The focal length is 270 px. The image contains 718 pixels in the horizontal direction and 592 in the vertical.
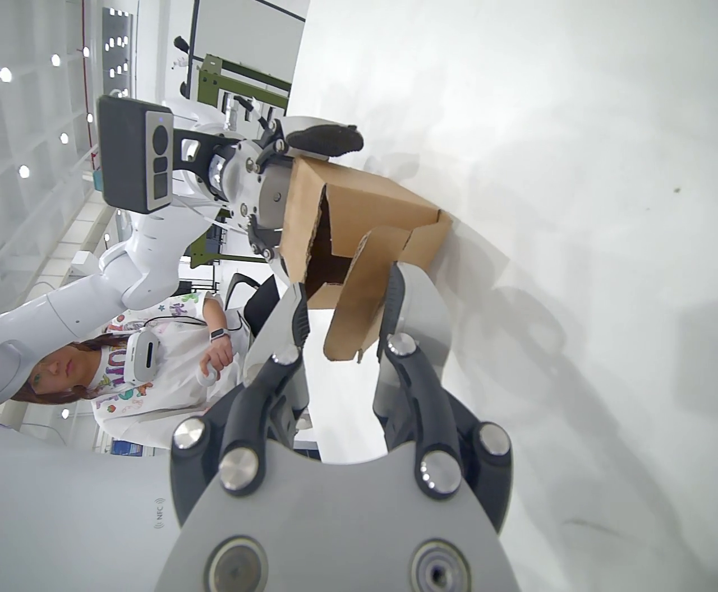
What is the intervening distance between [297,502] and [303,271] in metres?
0.132

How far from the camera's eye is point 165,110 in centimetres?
16.7

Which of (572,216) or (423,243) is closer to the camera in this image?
(572,216)

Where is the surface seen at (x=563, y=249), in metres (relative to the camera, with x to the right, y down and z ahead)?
(0.091, -0.015, 0.112)

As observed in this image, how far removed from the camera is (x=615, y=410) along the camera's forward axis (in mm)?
94

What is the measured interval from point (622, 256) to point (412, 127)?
0.162 m

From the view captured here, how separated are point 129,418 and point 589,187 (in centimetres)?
104.4

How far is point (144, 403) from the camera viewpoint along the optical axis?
2.405 feet

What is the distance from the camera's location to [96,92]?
14.644 ft

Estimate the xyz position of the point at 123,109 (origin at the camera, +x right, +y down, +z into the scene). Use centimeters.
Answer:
(-13.2, -10.1, 14.4)

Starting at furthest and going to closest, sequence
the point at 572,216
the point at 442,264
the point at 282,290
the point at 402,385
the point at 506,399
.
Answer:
1. the point at 282,290
2. the point at 442,264
3. the point at 506,399
4. the point at 572,216
5. the point at 402,385

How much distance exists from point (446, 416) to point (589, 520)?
10.2cm

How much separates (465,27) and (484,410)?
22.9cm

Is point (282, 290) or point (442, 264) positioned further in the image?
point (282, 290)

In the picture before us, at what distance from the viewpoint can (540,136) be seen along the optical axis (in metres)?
0.119

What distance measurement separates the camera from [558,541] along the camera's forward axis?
107 mm

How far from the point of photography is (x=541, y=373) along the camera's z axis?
0.119 m

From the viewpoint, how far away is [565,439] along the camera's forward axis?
0.109m

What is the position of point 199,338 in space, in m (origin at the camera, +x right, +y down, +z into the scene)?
(-0.504, 0.179, 0.869)

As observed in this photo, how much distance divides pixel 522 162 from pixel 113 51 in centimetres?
709.6

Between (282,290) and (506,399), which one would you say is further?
(282,290)

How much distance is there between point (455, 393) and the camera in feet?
0.537

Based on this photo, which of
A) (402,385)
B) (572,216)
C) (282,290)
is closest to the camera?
(402,385)
